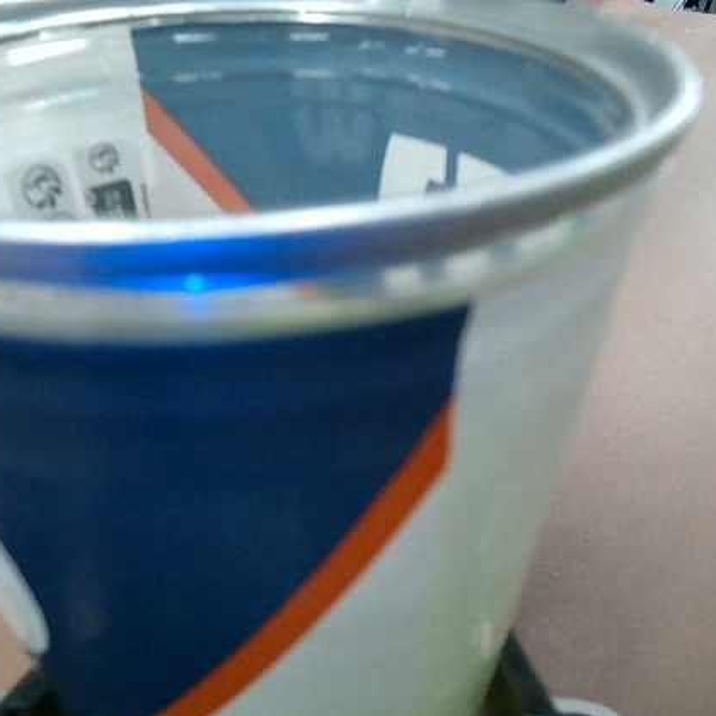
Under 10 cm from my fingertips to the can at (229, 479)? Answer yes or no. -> yes
